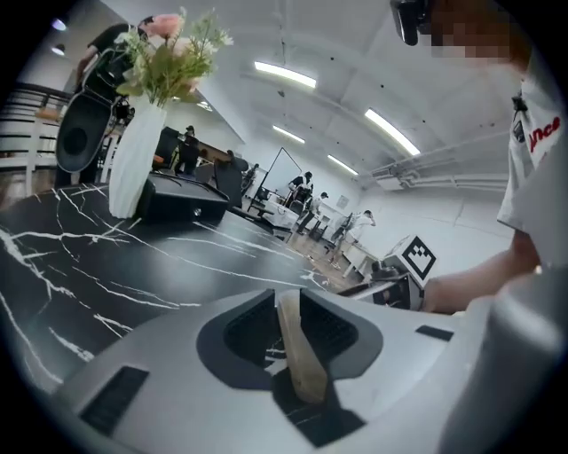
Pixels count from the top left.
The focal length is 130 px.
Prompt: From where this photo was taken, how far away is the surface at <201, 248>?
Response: roughly 242 mm

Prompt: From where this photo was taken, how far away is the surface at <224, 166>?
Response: roughly 1158 mm

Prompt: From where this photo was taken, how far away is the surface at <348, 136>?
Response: roughly 3333 mm

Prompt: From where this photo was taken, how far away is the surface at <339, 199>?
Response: roughly 5229 mm

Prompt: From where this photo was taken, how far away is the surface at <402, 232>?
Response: roughly 2904 mm

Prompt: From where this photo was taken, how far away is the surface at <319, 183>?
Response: roughly 5139 mm

